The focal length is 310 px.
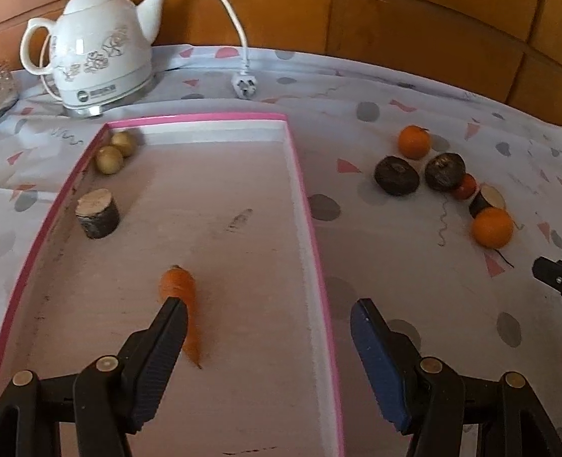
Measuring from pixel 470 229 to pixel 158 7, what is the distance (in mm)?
454

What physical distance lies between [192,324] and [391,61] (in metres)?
0.503

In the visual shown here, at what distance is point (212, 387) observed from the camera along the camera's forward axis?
0.146 meters

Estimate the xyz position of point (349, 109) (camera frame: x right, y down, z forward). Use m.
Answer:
(0.084, -0.144, 0.353)

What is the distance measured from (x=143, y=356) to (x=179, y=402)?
3.39 inches

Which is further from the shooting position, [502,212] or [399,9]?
[399,9]

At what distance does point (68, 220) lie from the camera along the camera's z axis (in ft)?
0.664

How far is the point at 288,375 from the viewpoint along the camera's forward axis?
6.07 inches

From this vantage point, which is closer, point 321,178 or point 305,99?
point 321,178

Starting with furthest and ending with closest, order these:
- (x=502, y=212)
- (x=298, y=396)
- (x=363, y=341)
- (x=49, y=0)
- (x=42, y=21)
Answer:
(x=49, y=0) → (x=42, y=21) → (x=502, y=212) → (x=298, y=396) → (x=363, y=341)

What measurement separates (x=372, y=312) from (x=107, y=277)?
6.62 inches

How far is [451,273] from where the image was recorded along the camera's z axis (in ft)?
0.709

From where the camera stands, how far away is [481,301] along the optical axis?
0.654ft

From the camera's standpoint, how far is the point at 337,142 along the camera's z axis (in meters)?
0.314

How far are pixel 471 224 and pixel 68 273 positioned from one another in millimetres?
345

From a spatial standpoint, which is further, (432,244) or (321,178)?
(321,178)

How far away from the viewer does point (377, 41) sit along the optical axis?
42.6 centimetres

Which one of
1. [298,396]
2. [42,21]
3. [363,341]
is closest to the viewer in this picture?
[363,341]

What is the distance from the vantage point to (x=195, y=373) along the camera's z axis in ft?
0.492

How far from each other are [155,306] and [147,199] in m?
0.098

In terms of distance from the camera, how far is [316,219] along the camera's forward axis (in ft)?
0.776

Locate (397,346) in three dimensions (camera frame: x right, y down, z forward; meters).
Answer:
(0.035, 0.036, 0.084)

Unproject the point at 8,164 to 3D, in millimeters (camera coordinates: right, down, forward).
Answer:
(-336, -76, 265)
